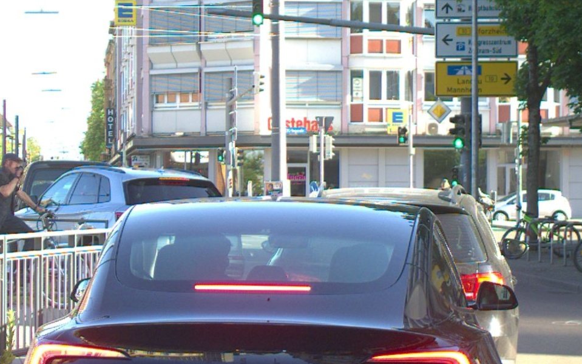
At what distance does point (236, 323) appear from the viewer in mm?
6930

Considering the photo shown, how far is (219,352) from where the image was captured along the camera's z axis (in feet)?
22.4

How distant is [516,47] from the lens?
4929 centimetres

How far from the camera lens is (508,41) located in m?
49.3

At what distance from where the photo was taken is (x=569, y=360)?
1772 cm
